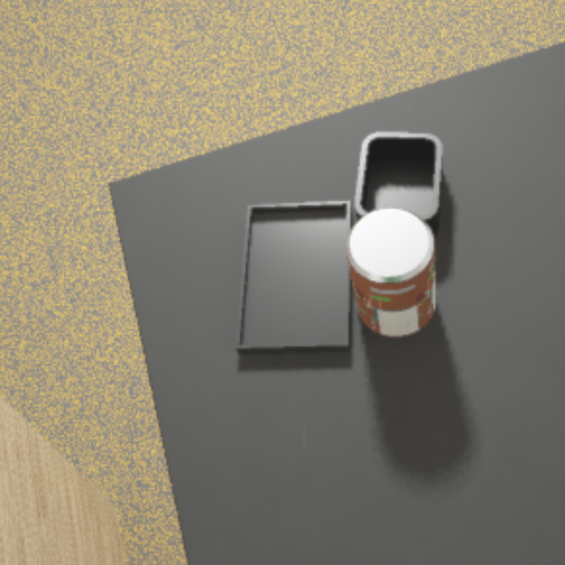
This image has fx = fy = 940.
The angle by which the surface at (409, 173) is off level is 0°.
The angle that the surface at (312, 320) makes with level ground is 0°.
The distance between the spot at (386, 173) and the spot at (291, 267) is 14.1 centimetres.
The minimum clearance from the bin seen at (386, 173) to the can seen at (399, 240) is 2.8 centimetres.
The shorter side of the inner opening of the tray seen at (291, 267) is 9.7 centimetres.
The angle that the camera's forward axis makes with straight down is 30°.
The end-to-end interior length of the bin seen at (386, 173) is 9.2 centimetres.
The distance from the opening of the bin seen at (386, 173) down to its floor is 3.7 centimetres.
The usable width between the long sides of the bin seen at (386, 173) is 6.9 centimetres.
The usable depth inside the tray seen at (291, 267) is 1.1 centimetres.
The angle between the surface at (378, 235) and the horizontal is 0°.
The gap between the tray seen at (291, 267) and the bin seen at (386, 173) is 0.7 centimetres.
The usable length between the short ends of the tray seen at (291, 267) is 15.0 centimetres.
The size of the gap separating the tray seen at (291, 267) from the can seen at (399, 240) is 0.6 centimetres.
